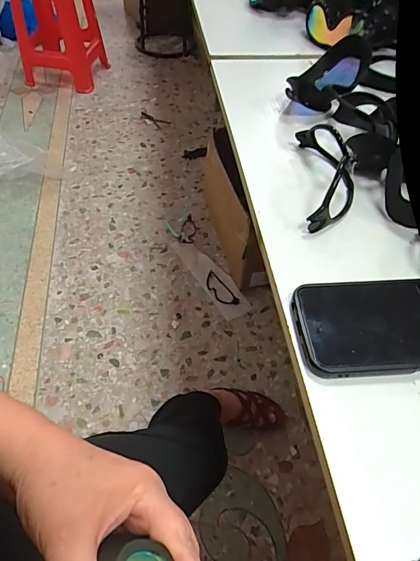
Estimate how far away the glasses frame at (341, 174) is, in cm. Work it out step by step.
Edge pixels: (320, 123), (333, 224)
Actual size ≈ 10.4 cm
Size in pixels = √((333 - 320)² + (224 - 123)²) = 102 px
Focal length ≈ 380 px
Distance = focal length · actual size / size in pixels = 380 · 10.4 / 102 = 38.7 cm
